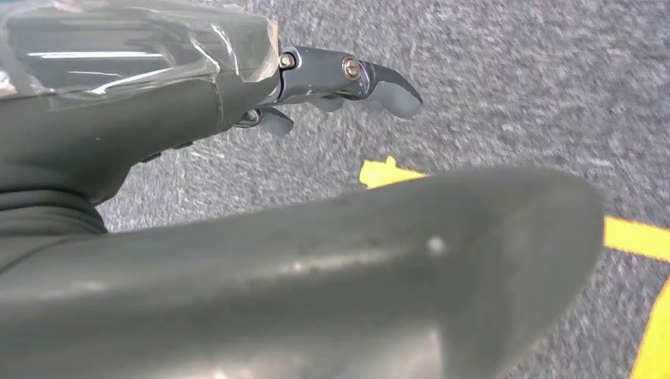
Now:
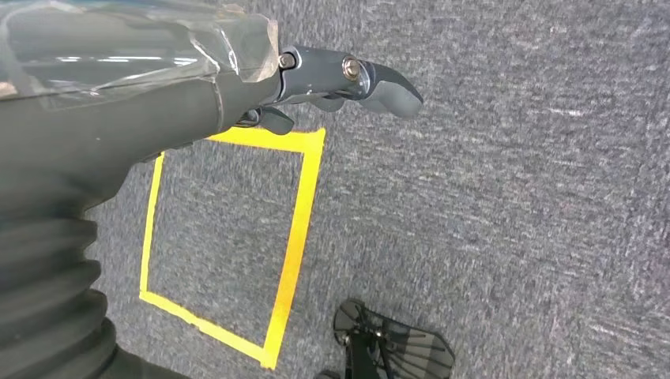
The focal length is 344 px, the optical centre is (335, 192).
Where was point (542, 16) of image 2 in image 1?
out of view
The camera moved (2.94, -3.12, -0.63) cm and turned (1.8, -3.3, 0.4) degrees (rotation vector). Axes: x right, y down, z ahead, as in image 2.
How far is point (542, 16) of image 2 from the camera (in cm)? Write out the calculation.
Match in image 1: out of view, so can't triangulate
Depth: about 43.0 cm
